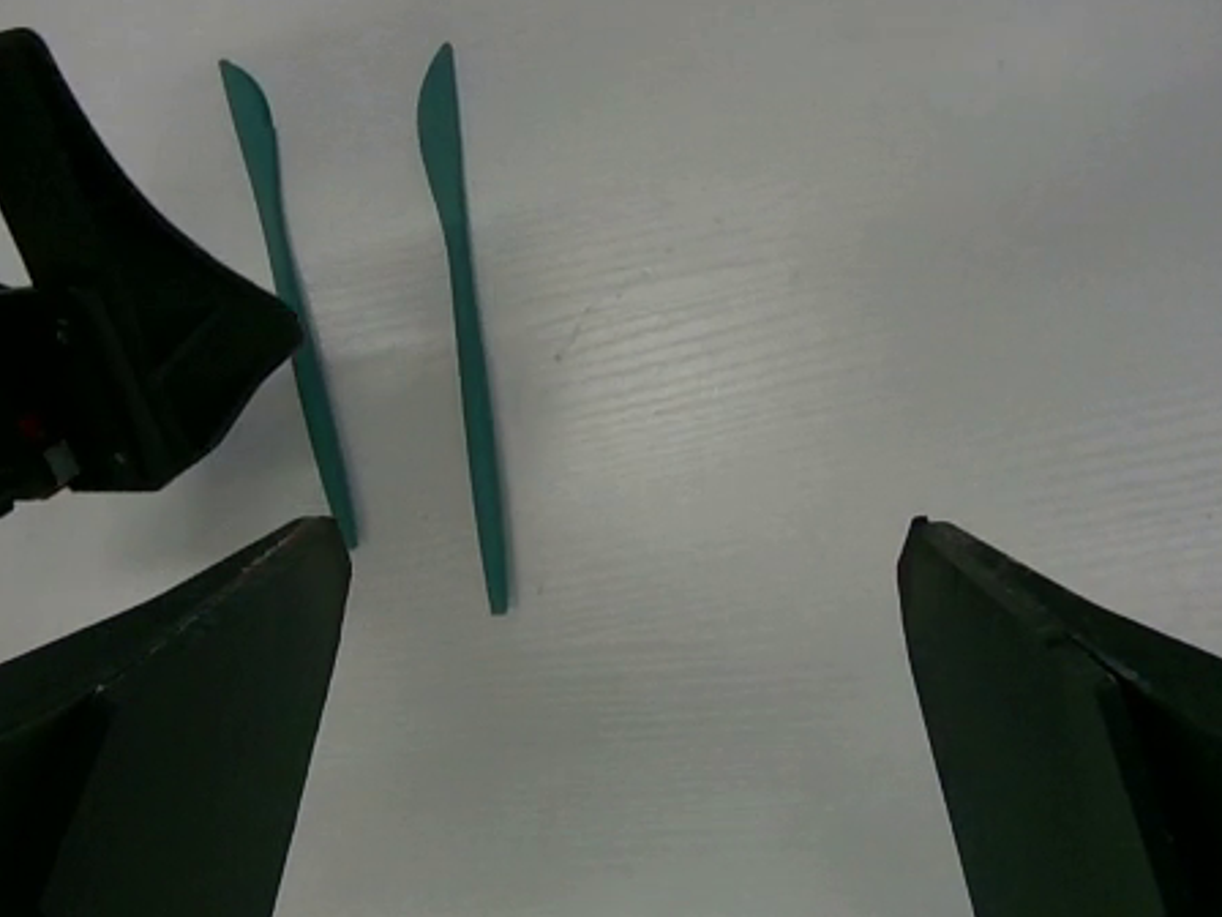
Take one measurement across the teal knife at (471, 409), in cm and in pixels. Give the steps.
True size ≈ 18.2 cm
Edge pixels: (431, 60), (495, 613)
Size in pixels = sqrt((495 - 431)^2 + (613 - 60)^2) = 557 px
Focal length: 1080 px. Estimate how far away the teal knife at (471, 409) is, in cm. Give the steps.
Depth = focal length * true size / size in pixels = 1080 * 18.2 / 557 = 35.3 cm
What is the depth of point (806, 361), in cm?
29.9
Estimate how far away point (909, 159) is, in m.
0.300
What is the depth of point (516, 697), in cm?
30.6
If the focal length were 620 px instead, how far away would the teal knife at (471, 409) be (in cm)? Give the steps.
Depth = focal length * true size / size in pixels = 620 * 18.2 / 557 = 20.3 cm
